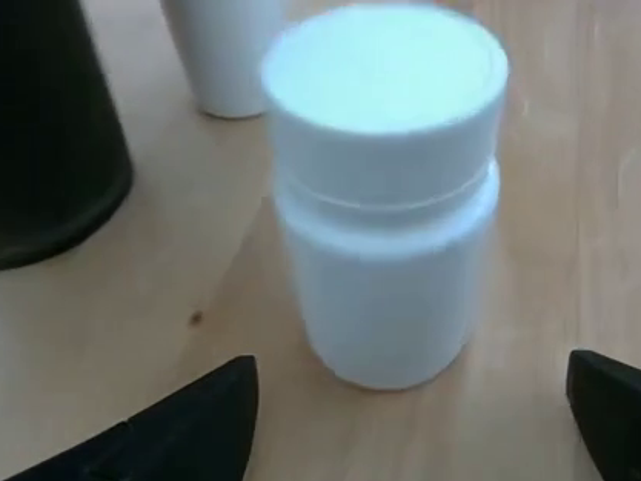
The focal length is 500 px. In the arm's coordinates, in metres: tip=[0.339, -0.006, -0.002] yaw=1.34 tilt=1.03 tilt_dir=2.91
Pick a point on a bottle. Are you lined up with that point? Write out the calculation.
Bottle: pixel (383, 202)
Where the gripper would land if lowered straight down: (409, 369)
Offset right in the picture ~ -0.007 m
Offset up in the picture ~ -0.002 m
Picture right, in the arm's axes = (cos(yaw), sin(yaw)) = (cos(1.34), sin(1.34)) = (0.229, 0.973)
Picture up, in the arm's axes = (-sin(yaw), cos(yaw)) = (-0.973, 0.229)
Move = offset right * picture right + offset up * picture up = -0.007 * (0.229, 0.973) + (-0.002) * (-0.973, 0.229) = (0.000, -0.007) m
New position = tip + move = (0.339, -0.006) + (0.000, -0.007) = (0.339, -0.013) m
Distance to move = sqrt(0.000**2 + (-0.007)**2) = 0.007 m
Lined up (within 0.02 m)? 0.007 < 0.02, so yes
